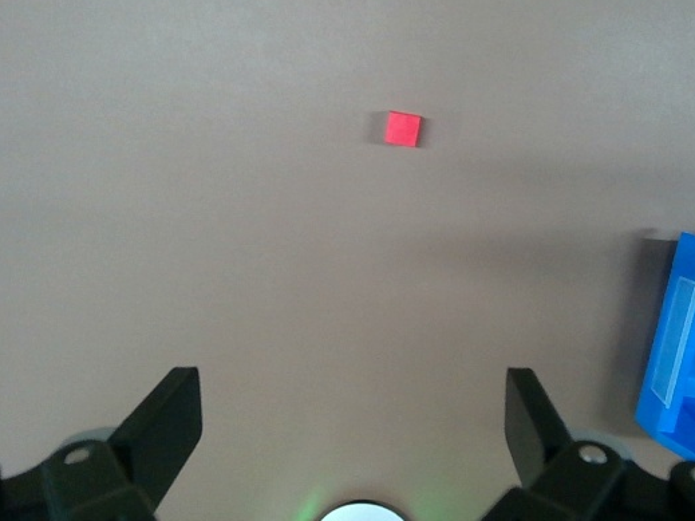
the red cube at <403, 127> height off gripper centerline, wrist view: 111mm up
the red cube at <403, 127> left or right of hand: Right
